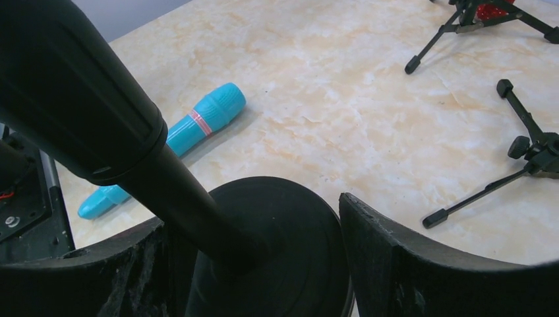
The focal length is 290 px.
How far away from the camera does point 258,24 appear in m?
0.51

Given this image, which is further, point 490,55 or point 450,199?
point 490,55

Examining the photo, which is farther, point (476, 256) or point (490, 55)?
point (490, 55)

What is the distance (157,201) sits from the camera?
8.6 cm

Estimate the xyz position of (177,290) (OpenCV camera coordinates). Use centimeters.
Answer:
(-3.9, 5.0, 10.9)

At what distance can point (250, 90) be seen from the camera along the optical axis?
41.6 centimetres

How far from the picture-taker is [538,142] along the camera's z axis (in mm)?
260

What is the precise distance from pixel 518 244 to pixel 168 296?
0.28 meters

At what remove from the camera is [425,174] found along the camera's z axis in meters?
0.29

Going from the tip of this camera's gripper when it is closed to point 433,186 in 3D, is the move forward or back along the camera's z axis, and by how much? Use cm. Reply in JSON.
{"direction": "forward", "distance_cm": 13.6}

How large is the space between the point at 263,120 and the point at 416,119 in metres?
0.19

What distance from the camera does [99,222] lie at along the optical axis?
12.96 inches

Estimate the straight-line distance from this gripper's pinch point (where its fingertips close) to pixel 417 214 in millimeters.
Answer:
185

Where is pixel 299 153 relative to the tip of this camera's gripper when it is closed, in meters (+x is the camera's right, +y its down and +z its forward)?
(0.027, -0.029, 0.187)

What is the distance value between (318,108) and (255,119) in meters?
0.09

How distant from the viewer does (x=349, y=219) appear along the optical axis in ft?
0.43

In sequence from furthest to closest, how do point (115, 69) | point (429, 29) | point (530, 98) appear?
point (429, 29)
point (530, 98)
point (115, 69)

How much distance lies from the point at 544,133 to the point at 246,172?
293mm

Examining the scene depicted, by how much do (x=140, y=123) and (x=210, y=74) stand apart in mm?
408

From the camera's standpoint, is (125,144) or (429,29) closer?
(125,144)

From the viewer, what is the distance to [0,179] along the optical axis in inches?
13.96

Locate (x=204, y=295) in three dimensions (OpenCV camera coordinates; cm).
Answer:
(-3.6, 6.4, 13.5)

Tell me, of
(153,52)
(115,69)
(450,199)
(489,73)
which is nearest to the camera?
(115,69)

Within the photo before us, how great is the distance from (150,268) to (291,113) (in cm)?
30.9

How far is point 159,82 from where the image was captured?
466 mm

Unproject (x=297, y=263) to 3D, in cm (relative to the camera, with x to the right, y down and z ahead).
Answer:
(0.9, 5.1, 14.2)

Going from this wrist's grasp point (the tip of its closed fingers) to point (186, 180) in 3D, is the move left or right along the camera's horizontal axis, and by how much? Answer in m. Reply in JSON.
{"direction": "left", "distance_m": 0.025}
